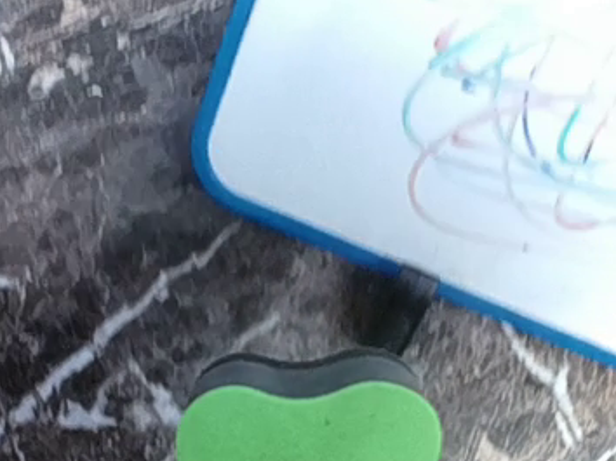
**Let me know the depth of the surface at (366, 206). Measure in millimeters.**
187 mm.

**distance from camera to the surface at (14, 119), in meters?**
0.212 m.

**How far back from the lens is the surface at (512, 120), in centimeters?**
16.8 cm.

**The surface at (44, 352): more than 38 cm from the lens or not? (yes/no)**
No.

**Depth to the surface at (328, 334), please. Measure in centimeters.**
20.6 cm.

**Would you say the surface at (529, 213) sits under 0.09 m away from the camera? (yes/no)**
No.

